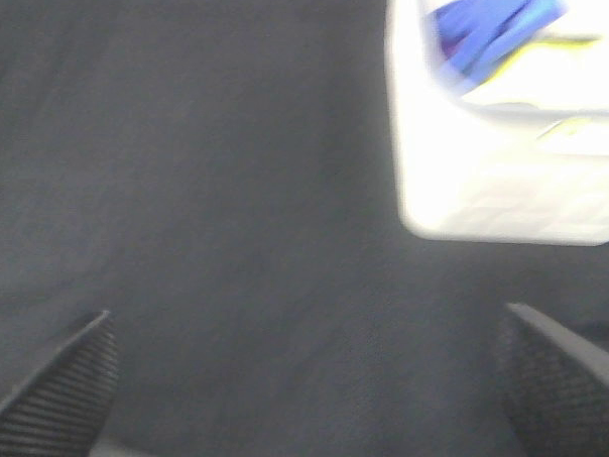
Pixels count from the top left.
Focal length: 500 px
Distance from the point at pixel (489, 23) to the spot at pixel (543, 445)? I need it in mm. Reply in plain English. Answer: My estimate is 477 mm.
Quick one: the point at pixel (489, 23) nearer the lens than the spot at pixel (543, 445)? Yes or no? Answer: no
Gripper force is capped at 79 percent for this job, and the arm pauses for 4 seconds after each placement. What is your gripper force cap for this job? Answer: 79 percent
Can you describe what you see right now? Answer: I see a dark, slightly wrinkled surface with a white container at the upper right holding blue and yellow items, and my two ridged grey fingertips at the bottom corners.
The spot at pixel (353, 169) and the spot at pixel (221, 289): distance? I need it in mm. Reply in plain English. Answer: About 176 mm.
